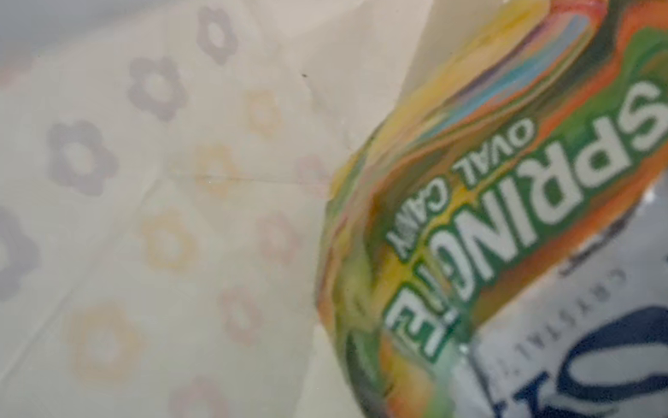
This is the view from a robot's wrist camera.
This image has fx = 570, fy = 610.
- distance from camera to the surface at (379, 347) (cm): 12
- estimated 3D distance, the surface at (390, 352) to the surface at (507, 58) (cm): 6
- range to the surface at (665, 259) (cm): 8
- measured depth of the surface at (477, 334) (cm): 10
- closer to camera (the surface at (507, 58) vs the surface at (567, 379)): surface at (567, 379)
